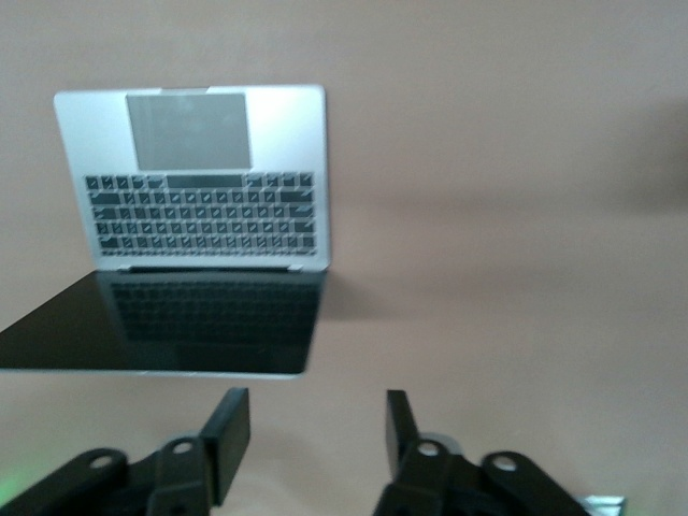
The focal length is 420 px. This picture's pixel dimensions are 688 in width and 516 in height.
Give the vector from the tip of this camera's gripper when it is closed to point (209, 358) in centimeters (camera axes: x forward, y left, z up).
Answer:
(18.7, 10.6, -2.4)

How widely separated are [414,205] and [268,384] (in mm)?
319

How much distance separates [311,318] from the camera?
1.344 feet

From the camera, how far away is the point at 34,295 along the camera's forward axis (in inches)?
21.69

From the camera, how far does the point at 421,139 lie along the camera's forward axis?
0.465 m

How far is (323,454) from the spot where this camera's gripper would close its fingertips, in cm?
51.4

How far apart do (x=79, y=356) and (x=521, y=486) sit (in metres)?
0.378

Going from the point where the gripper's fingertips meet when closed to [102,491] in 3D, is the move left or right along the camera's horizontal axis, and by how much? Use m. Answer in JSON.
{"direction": "left", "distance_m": 0.048}

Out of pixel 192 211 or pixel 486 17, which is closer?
pixel 486 17

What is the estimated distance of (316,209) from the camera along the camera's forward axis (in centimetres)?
49.0

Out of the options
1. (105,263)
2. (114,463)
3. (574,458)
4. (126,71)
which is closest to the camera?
(114,463)

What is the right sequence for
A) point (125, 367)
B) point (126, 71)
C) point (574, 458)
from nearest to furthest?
point (125, 367), point (126, 71), point (574, 458)

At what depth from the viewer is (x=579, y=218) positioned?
487mm

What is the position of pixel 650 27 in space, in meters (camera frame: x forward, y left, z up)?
(0.420, -0.309, 0.236)

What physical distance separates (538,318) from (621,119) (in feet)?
0.818

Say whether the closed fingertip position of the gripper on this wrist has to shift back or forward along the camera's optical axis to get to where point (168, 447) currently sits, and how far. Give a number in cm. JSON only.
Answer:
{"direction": "back", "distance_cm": 5.0}

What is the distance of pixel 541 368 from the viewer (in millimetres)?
557

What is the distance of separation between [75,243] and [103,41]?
0.243 metres

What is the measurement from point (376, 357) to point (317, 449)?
184 millimetres

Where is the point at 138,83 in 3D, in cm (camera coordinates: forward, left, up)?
(45.8, 23.2, 19.6)

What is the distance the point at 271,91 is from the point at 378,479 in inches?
22.34

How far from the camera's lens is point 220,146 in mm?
469

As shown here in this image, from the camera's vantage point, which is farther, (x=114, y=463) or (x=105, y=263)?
(x=105, y=263)

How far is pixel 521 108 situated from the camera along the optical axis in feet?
1.476

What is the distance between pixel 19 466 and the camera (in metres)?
0.658

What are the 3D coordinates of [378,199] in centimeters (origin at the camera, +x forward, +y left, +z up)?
(49.0, -3.8, 7.1)

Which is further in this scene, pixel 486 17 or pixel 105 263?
pixel 105 263
